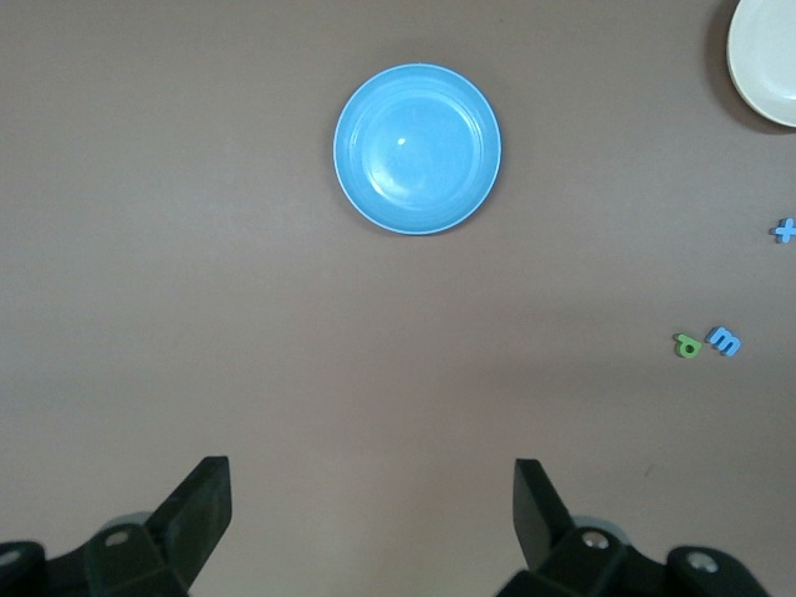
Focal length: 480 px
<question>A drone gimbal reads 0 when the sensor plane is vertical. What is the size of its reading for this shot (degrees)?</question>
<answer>~84 deg</answer>
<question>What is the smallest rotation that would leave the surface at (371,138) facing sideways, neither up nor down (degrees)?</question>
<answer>~81 deg</answer>
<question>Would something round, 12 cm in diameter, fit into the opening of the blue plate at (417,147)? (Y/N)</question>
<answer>Y</answer>
